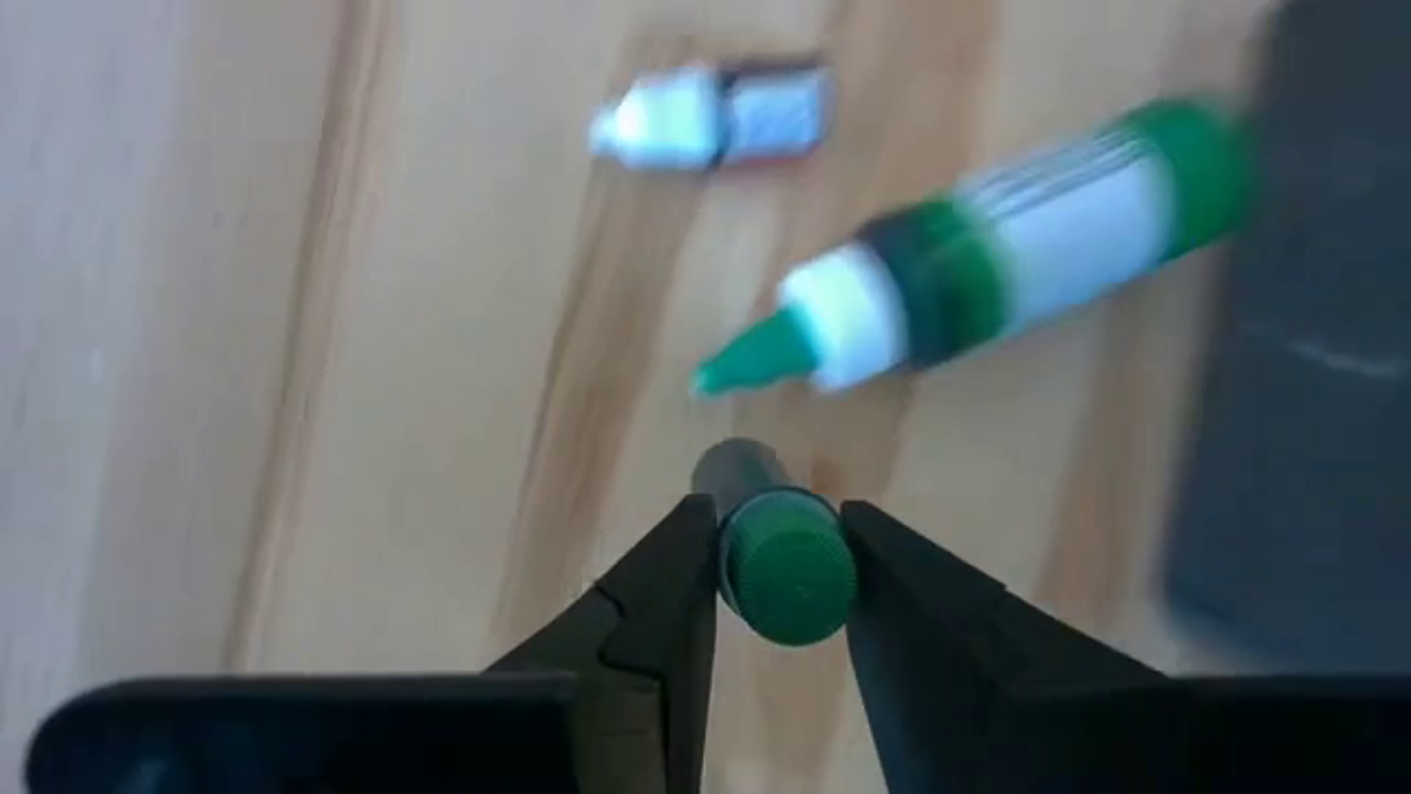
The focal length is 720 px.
> Thinking about their actual sizes, which is smaller, the green cap @ <790, 572> or the green-capped bottle @ <986, 256>?
1: the green-capped bottle
2: the green cap
2
> Quick one: the tiny white-capped bottle @ <702, 117> narrower than 50 mm?
1: No
2: Yes
2
> Which direction, right or left, gets the tiny white-capped bottle @ <702, 117> over to the green-capped bottle @ <986, 256>?
1: right
2: left
1
> Is the green cap @ <790, 572> closer to the camera than the tiny white-capped bottle @ <702, 117>? Choose closer if so, farther if not.
1: farther
2: closer
2
> From the green cap @ <790, 572>, which vertical direction in the image leads to the tiny white-capped bottle @ <702, 117>? Choose up or down.
1: up
2: down
1
> The green cap @ <790, 572> is the target. Does the green-capped bottle @ <986, 256> need to go farther from the camera or closer to it to reach it? Choose one.
1: farther
2: closer
2
> quick one: in the image, would the green cap @ <790, 572> go down or up to get to the green-capped bottle @ <986, 256>?
1: down
2: up
2
